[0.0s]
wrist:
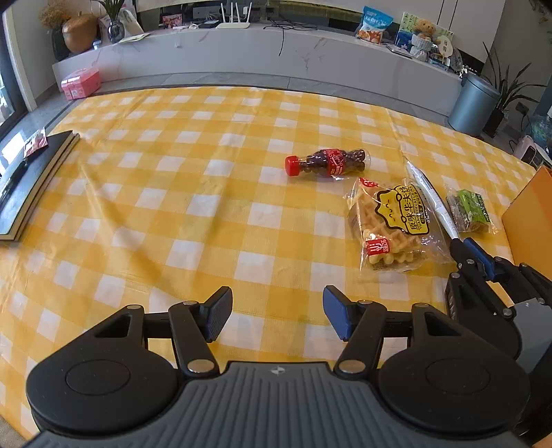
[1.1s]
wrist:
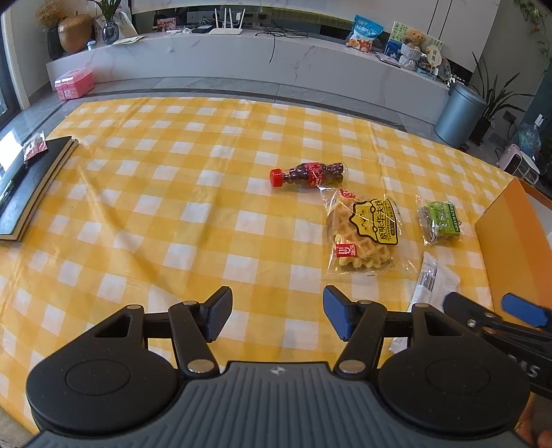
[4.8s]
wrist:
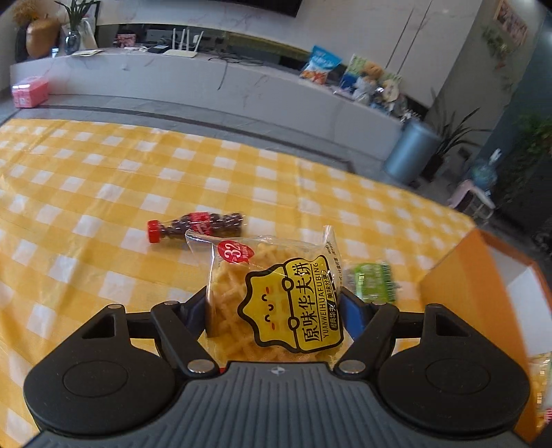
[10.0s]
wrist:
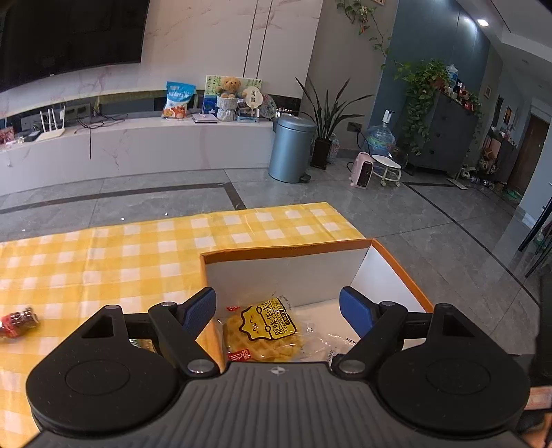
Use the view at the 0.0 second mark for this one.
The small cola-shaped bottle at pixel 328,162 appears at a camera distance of 26.8 cm.
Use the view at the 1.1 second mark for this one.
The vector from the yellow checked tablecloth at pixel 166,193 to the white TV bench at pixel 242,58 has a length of 140.7 cm.
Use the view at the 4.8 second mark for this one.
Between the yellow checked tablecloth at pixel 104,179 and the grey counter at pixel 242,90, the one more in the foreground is the yellow checked tablecloth.
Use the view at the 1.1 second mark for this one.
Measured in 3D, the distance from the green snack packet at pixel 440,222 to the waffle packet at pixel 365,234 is 11.9 cm.
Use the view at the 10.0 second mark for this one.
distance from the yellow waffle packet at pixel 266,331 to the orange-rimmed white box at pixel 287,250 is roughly 8.4 cm
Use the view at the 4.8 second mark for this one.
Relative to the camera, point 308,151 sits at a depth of 137.3 cm.
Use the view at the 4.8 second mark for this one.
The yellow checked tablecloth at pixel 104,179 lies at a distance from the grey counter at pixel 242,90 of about 129.0 cm.
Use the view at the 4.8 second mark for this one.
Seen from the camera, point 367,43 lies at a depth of 129.1 cm.
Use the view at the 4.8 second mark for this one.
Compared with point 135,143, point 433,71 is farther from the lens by 104.0 cm.
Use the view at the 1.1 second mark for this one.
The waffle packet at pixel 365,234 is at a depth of 25.2 cm.
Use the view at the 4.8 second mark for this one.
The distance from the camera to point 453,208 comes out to 155.1 cm.
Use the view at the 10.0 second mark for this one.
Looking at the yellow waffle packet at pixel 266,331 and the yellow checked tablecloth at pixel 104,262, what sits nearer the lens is the yellow waffle packet.
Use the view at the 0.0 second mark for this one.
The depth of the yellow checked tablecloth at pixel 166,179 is 26.8 cm.
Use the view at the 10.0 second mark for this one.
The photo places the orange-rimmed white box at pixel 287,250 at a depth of 26.3 cm.
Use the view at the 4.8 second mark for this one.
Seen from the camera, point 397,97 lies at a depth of 150.5 cm.
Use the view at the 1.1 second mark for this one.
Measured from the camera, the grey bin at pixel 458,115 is 119.8 cm away.
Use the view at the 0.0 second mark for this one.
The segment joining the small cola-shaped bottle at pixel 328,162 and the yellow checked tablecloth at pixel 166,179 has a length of 18.1 cm.
